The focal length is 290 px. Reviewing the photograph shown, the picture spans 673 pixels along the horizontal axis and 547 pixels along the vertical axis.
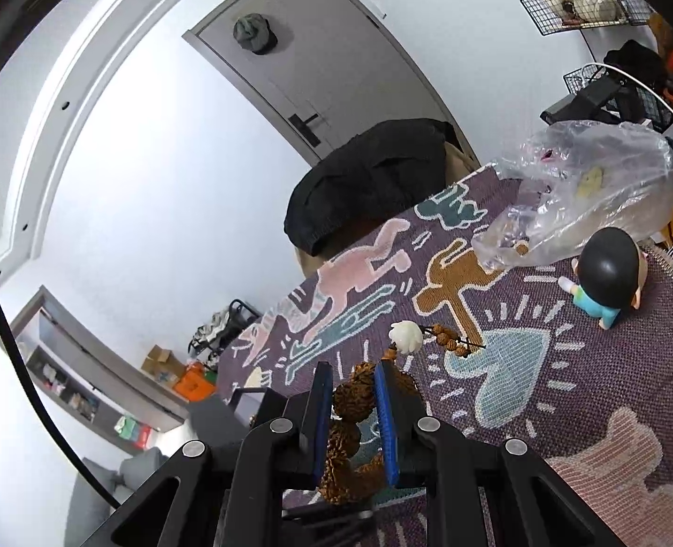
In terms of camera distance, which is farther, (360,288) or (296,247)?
(296,247)

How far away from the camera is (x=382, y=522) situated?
18.6 centimetres

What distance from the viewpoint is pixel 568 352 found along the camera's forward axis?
186 millimetres

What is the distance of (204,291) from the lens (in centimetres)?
200.4

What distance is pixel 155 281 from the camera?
1932mm

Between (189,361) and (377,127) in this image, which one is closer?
(377,127)

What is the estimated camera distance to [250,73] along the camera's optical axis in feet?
4.30

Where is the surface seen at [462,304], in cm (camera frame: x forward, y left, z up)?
(31.5, -14.8, -3.5)

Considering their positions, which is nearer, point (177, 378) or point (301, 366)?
point (301, 366)

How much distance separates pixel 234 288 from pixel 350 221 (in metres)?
1.54

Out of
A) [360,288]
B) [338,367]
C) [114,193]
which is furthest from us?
[114,193]

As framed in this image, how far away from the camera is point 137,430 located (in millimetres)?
2590

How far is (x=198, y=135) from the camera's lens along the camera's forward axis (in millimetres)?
1477

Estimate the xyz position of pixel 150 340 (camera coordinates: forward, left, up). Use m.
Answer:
(2.224, 1.725, -0.574)

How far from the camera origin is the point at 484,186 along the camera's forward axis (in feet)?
1.41

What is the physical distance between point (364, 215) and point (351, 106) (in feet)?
3.64

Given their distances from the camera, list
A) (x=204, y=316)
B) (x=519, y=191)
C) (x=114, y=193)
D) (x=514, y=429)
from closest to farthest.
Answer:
(x=514, y=429) < (x=519, y=191) < (x=114, y=193) < (x=204, y=316)

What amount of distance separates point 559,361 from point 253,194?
5.763ft

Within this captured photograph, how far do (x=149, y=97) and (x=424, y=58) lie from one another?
163.0 centimetres

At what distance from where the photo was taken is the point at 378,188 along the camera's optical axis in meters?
0.66

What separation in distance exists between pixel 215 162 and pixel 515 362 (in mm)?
1796

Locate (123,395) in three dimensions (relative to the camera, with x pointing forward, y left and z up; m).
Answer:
(2.230, 2.279, -1.213)

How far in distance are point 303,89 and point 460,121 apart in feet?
3.01
